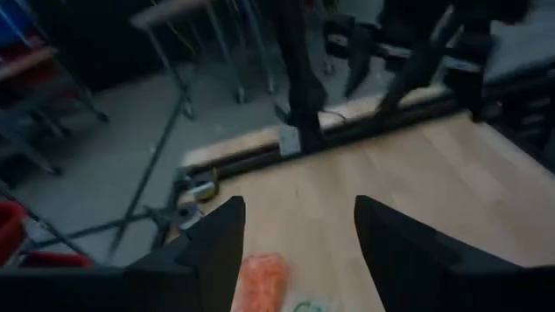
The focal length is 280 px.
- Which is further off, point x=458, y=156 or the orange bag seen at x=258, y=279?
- point x=458, y=156
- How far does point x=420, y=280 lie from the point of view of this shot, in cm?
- approx. 6.7cm
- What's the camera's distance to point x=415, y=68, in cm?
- approx. 29.4cm
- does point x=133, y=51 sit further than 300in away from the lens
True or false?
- false
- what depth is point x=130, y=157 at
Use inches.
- approx. 102.5in
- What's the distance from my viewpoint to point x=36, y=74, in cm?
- approx. 308.0cm
